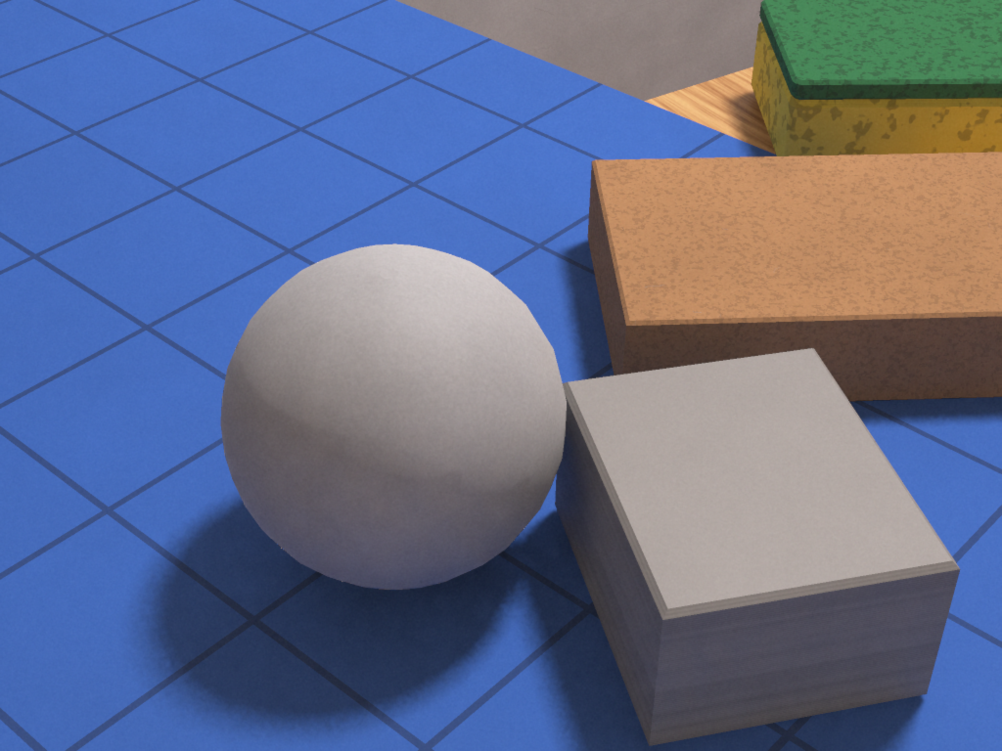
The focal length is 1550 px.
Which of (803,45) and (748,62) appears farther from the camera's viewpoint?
(748,62)

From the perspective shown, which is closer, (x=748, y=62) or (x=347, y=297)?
(x=347, y=297)

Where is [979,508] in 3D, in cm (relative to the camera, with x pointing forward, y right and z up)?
(33.2, 10.3, -2.9)

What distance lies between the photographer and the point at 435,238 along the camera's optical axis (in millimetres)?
414

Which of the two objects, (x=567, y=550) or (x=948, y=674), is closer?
(x=948, y=674)

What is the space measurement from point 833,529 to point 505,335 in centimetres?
6.8

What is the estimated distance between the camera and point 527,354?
284 mm

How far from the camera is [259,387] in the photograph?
0.278 metres

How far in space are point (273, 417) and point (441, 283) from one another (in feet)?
0.127

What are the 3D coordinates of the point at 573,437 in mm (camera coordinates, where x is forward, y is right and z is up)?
(304, 14, -12)

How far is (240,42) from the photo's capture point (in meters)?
0.506

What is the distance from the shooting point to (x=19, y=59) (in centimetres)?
49.5

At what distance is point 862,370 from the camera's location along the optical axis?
0.354 metres

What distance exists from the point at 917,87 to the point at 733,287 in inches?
4.41

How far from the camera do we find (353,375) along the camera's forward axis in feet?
0.884

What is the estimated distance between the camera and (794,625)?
10.55 inches

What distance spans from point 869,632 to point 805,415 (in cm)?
4.7
